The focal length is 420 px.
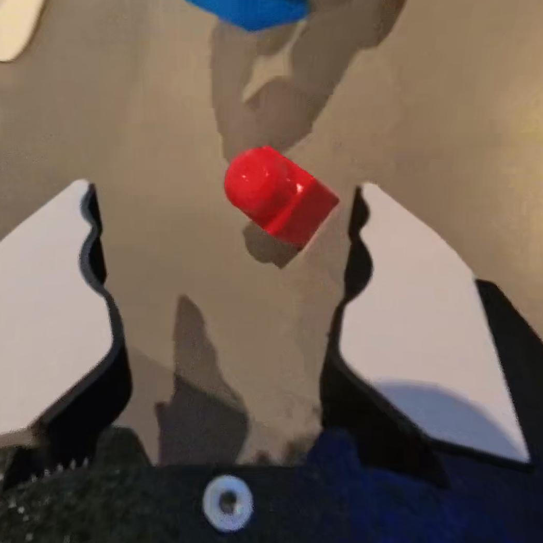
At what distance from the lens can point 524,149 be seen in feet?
0.595

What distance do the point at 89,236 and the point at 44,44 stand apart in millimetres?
348

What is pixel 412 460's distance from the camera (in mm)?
71

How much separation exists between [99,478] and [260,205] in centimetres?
12.7

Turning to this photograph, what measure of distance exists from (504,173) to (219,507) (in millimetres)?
179

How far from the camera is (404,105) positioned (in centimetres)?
20.2

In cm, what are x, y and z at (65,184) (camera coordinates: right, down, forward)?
(-15.9, -6.8, 29.8)

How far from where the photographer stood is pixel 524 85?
0.598 ft

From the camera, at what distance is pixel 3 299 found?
0.256 feet

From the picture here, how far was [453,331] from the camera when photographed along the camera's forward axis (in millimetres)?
84

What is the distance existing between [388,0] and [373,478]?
230mm

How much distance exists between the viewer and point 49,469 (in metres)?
0.066

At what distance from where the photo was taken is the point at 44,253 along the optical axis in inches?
3.50

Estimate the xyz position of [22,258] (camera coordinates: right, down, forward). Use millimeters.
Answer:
(-55, -3, 87)

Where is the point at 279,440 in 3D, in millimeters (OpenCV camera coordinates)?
(1, 77, 215)

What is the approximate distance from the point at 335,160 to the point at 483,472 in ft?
0.562

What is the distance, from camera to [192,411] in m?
0.236
